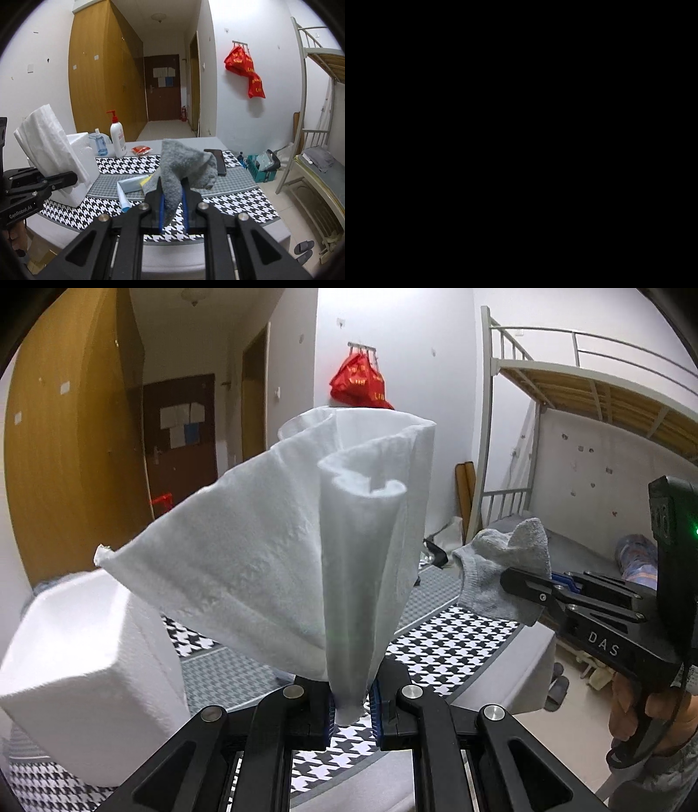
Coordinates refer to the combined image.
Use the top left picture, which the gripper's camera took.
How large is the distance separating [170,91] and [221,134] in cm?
275.3

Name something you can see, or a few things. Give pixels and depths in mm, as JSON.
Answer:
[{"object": "grey sock", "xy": [183, 166], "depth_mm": 95}, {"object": "foam box", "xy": [86, 155], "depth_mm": 347}, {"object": "table", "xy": [226, 207], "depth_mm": 281}]

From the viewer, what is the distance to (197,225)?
66mm

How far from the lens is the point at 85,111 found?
1408 mm

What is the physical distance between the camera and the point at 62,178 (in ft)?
0.381

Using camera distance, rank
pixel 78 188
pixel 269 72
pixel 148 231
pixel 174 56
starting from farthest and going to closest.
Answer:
pixel 174 56 → pixel 269 72 → pixel 78 188 → pixel 148 231

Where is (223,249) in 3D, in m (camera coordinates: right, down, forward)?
(0.023, 0.046, 0.043)

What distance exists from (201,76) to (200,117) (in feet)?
2.325

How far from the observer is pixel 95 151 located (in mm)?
600

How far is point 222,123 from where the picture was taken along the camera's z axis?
1.404 metres

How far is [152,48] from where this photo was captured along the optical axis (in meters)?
3.089

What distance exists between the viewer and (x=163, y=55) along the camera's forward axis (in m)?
3.197

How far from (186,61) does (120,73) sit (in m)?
2.042

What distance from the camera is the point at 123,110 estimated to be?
200.5 cm

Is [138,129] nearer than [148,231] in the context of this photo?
No

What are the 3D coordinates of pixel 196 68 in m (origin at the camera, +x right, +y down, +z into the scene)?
(0.507, -1.660, 2.409)

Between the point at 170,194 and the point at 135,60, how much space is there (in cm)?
326.8

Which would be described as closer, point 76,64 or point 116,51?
point 76,64
